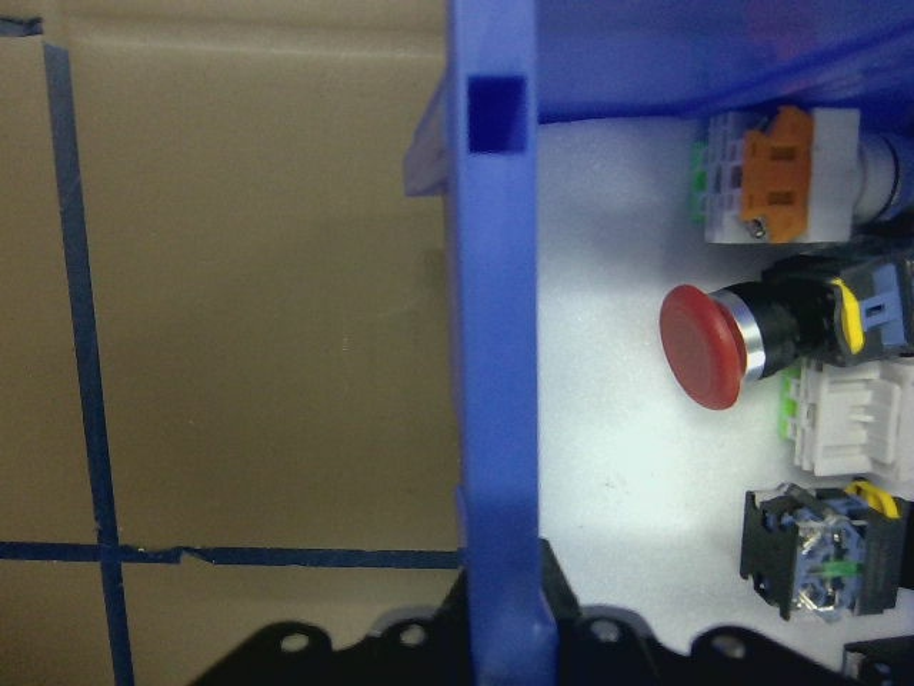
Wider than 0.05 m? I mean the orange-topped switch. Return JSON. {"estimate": false}
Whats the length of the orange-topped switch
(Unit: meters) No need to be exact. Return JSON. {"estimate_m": 0.04}
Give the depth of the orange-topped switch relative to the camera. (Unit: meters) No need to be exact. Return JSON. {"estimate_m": 0.22}
